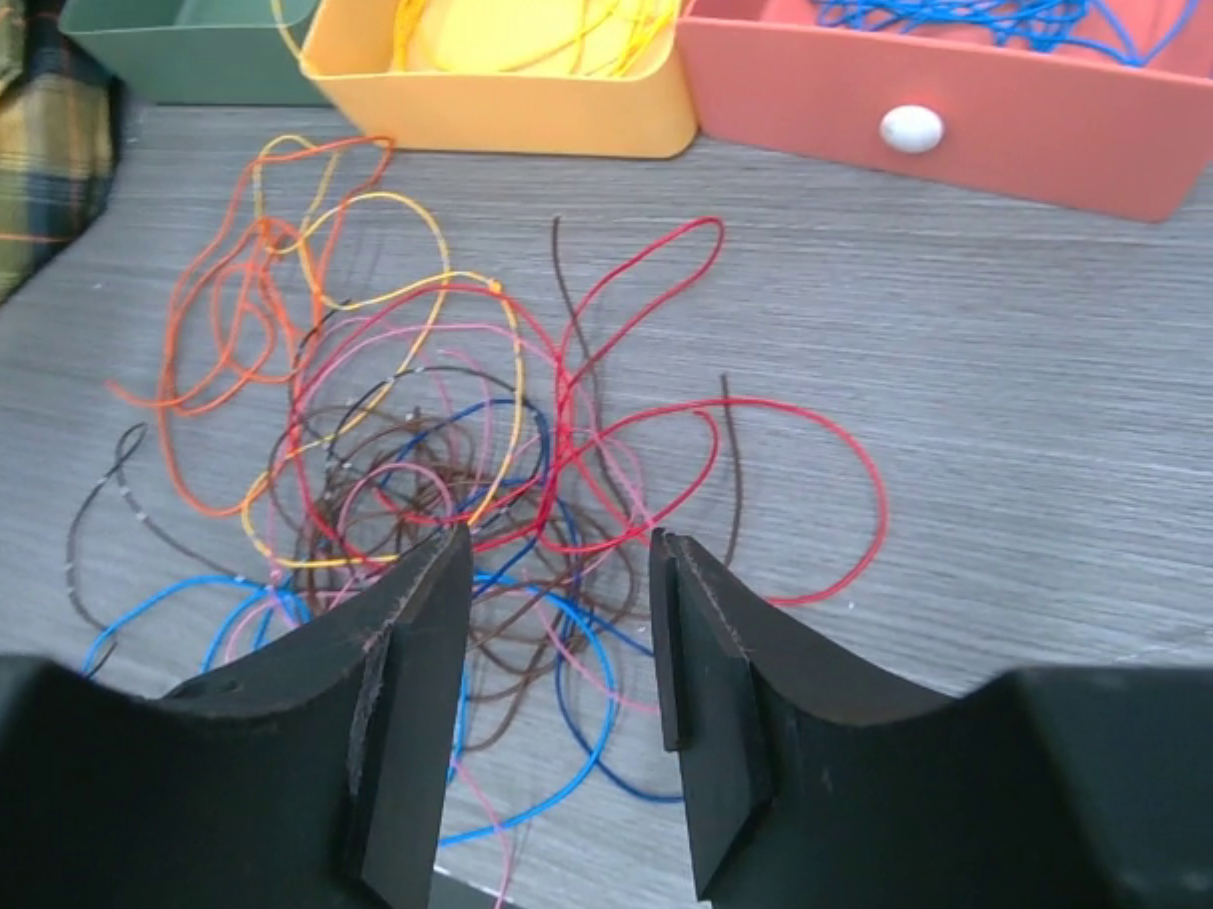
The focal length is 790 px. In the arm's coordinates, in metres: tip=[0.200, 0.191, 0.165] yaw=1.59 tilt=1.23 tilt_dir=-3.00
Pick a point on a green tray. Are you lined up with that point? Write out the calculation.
Green tray: at (180, 42)
Going straight down, the gripper lands at: (709, 642)
Gap right in the picture ~ -0.250 m
Gap up in the picture ~ 0.309 m
Picture right, in the arm's axes = (cos(yaw), sin(yaw)) = (cos(1.59), sin(1.59)) = (-0.019, 1.000)
Picture up, in the arm's axes = (-sin(yaw), cos(yaw)) = (-1.000, -0.019)
Move = gap right * picture right + gap up * picture up = -0.250 * (-0.019, 1.000) + 0.309 * (-1.000, -0.019) = (-0.304, -0.256) m
Target = tip + move = (0.200, 0.191) + (-0.304, -0.256) = (-0.104, -0.065) m
Length of the move = sqrt((-0.304)**2 + (-0.256)**2) = 0.397 m
Lined up (within 0.02 m)? 0.397 >= 0.02, so no
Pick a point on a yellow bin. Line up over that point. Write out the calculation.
Yellow bin: at (638, 114)
Going straight down, the gripper lands at: (709, 642)
Gap right in the picture ~ -0.011 m
Gap up in the picture ~ 0.209 m
Picture right, in the arm's axes = (cos(yaw), sin(yaw)) = (cos(1.59), sin(1.59)) = (-0.019, 1.000)
Picture up, in the arm's axes = (-sin(yaw), cos(yaw)) = (-1.000, -0.019)
Move = gap right * picture right + gap up * picture up = -0.011 * (-0.019, 1.000) + 0.209 * (-1.000, -0.019) = (-0.209, -0.015) m
Target = tip + move = (0.200, 0.191) + (-0.209, -0.015) = (-0.009, 0.176) m
Length of the move = sqrt((-0.209)**2 + (-0.015)**2) = 0.210 m
Lined up before the move (within 0.02 m)? 0.210 >= 0.02, so no
